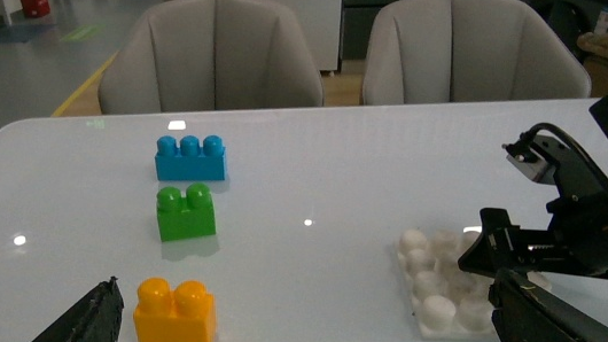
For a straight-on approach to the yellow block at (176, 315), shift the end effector 2.8 inches left and 8.7 inches down.
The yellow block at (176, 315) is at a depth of 15.0 inches.
